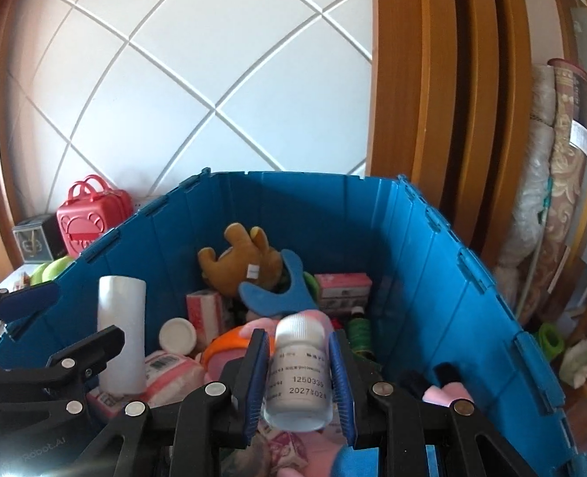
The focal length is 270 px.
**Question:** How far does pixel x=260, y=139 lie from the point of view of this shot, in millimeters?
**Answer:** 744 millimeters

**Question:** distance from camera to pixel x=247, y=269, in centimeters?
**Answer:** 39 centimeters

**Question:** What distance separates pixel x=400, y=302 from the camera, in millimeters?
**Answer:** 380 millimeters

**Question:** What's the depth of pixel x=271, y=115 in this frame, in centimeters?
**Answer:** 71 centimeters

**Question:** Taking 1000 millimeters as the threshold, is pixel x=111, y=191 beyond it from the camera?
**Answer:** no

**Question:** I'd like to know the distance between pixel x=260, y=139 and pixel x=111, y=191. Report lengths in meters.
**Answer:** 0.48 meters

